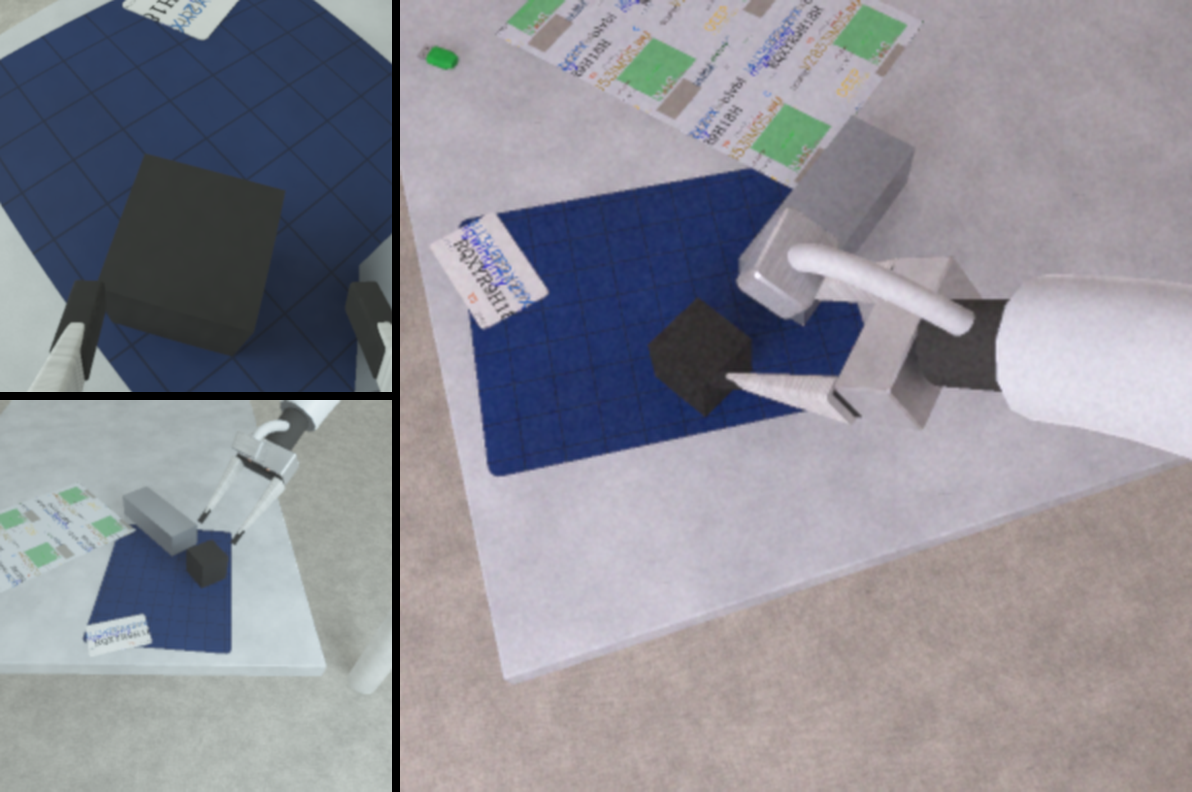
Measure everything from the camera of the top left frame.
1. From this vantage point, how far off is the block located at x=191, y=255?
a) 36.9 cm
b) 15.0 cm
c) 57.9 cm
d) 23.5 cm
b
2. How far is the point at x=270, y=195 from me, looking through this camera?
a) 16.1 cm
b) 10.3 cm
a
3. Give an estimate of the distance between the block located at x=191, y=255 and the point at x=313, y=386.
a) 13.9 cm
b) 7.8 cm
b
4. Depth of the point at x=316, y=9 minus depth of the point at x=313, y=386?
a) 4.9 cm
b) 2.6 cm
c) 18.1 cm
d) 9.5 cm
d
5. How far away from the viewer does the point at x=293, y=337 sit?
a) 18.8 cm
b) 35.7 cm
a
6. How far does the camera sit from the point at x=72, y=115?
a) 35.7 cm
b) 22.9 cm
b
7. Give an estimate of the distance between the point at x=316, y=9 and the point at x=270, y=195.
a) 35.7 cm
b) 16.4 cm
b
